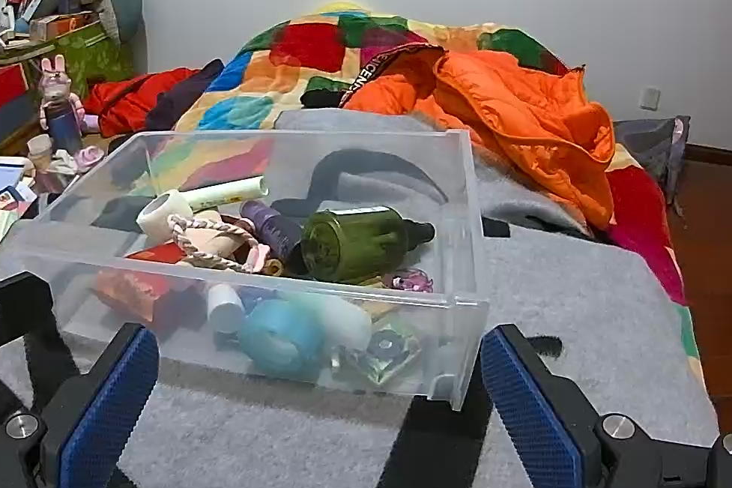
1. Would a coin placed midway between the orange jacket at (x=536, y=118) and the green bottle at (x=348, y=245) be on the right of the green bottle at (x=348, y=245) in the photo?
yes
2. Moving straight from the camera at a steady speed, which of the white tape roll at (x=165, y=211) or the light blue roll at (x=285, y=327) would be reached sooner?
the light blue roll
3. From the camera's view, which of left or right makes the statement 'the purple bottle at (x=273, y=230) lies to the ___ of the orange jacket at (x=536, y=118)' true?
left
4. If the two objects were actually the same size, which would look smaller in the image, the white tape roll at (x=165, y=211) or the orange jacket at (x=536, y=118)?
the orange jacket
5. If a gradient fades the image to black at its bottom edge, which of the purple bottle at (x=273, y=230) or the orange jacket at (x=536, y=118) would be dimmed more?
the purple bottle
